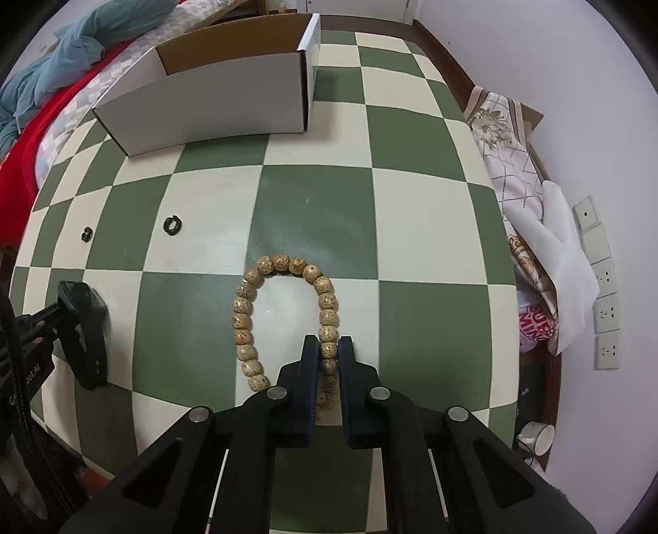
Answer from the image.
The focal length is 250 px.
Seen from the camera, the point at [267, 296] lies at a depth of 0.14 meters.
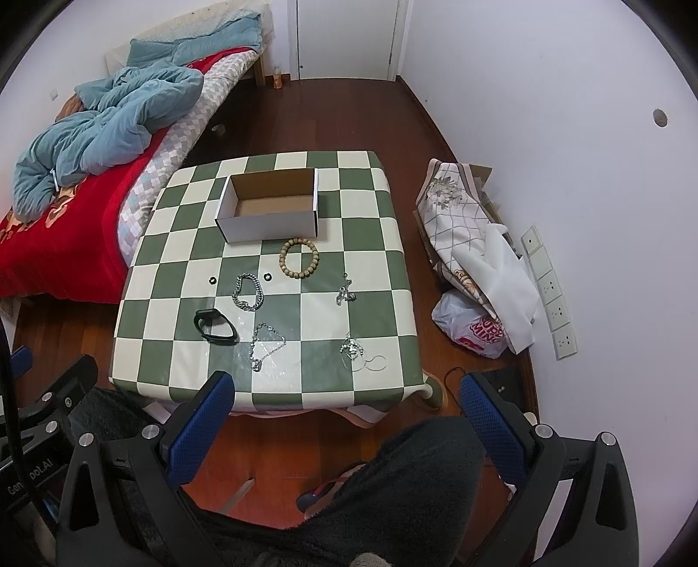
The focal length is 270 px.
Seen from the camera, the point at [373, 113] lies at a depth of 1.53 meters.
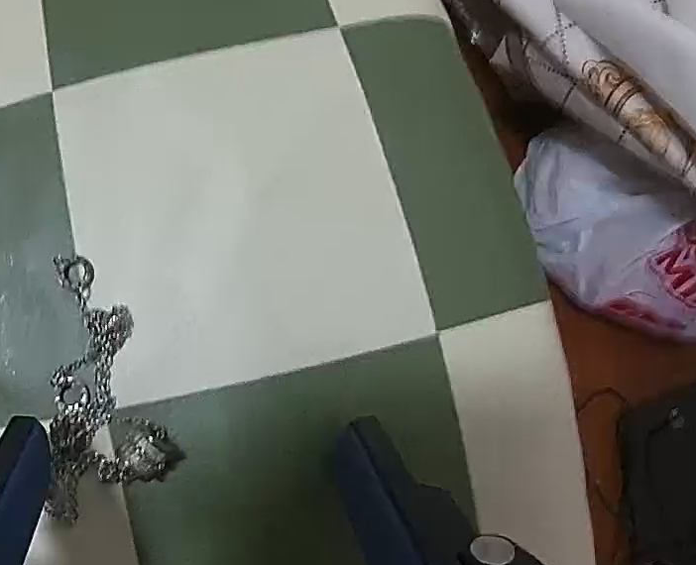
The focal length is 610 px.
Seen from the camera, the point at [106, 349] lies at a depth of 0.13 meters.
